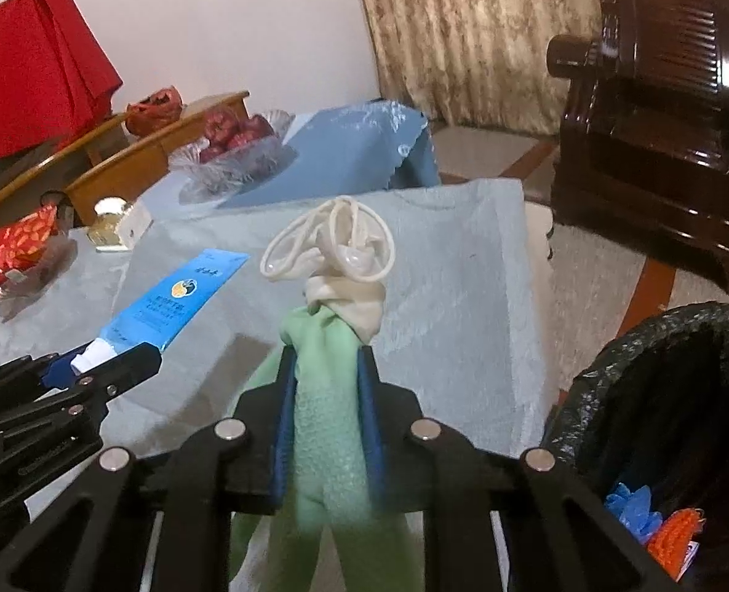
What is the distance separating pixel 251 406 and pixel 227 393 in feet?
0.78

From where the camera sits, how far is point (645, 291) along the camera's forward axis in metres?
0.87

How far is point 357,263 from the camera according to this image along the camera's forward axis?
0.422 ft

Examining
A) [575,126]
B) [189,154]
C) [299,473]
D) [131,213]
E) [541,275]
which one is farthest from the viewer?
[575,126]

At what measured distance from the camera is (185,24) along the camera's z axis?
4.235 ft

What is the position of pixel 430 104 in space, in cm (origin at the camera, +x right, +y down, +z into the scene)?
(44.0, -119.4, 214.0)

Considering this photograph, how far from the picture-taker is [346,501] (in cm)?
8.6

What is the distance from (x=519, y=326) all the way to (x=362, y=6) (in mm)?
2517

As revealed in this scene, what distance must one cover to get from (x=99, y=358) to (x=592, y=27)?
204.0cm

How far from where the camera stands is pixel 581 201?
3.503ft

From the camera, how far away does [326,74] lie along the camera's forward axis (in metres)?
1.98

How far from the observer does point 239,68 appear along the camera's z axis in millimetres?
1599

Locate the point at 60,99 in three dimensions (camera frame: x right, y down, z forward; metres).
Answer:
(-1.023, -0.654, 0.833)

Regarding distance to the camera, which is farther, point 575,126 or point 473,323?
point 575,126

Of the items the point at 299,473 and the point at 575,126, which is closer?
the point at 299,473

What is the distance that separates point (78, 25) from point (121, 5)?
0.41m

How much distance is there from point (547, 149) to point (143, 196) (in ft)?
5.78

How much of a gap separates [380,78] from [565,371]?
2.24 m

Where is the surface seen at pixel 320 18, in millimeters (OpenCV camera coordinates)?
(-221, -1633, 1777)

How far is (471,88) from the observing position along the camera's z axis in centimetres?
188.0

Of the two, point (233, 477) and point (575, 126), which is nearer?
point (233, 477)

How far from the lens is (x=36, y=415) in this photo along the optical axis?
0.10 m

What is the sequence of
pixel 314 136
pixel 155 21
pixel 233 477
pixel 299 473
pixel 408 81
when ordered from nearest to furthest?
1. pixel 233 477
2. pixel 299 473
3. pixel 314 136
4. pixel 155 21
5. pixel 408 81
